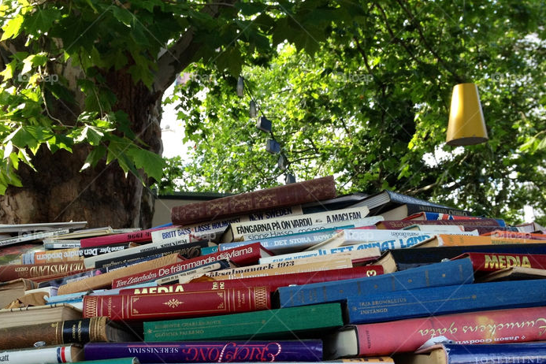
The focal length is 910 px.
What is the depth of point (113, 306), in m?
0.82
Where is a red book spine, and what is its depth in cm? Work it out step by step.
Location: (176, 304)
Endpoints: (83, 309), (269, 299)
Apparent size = √((269 − 83)² + (309 − 299)²) = 186 px
Real size ≈ 16.5 cm
Depth = focal length × real size / apparent size = 910 × 16.5 / 186 = 80.7 cm
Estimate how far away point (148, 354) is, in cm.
76.9
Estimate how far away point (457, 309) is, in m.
0.75
